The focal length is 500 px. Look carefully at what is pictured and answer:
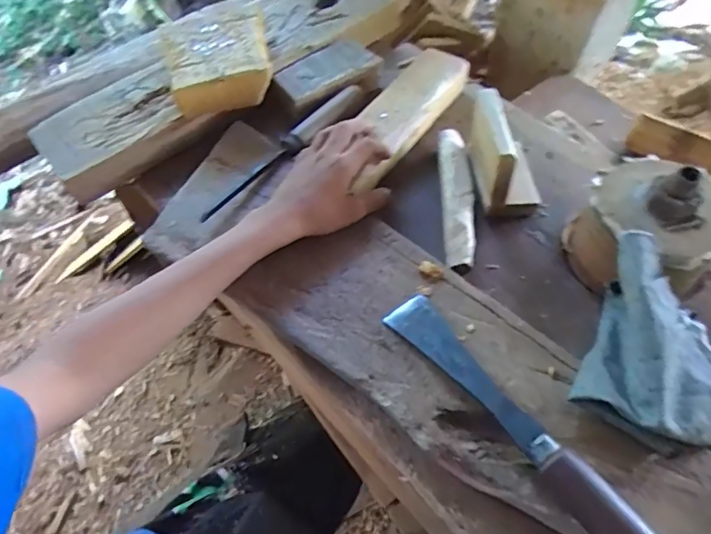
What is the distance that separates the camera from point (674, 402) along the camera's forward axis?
1.102 feet

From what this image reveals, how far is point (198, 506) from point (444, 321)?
29.7 centimetres

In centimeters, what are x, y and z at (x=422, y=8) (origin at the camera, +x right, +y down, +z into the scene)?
(10.3, -40.4, 78.6)

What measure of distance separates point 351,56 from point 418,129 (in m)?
0.129

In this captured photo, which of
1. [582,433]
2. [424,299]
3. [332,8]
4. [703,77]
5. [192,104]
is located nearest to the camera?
[582,433]

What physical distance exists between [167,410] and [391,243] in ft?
3.101

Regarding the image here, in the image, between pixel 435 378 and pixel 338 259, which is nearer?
pixel 435 378

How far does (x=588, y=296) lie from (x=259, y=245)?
0.286 meters

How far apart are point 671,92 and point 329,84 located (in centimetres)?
207.5

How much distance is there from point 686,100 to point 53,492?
2.499m

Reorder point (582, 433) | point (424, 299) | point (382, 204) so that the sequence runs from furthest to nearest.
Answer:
point (382, 204)
point (424, 299)
point (582, 433)

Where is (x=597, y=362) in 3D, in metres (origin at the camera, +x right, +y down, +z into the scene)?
(0.171, 0.068, 0.362)

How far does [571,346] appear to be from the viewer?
0.414 m

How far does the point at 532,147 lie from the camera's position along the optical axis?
0.540m

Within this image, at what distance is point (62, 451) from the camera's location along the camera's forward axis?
1131mm

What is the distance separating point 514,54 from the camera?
2.615ft

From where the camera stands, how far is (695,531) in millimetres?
321

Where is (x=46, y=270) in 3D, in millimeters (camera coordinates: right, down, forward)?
(-1240, 13, 1955)

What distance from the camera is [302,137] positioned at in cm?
50.7

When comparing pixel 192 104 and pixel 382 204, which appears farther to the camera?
pixel 192 104

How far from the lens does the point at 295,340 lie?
0.401 metres

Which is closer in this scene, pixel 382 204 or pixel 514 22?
pixel 382 204

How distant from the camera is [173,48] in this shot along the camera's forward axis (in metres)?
0.543
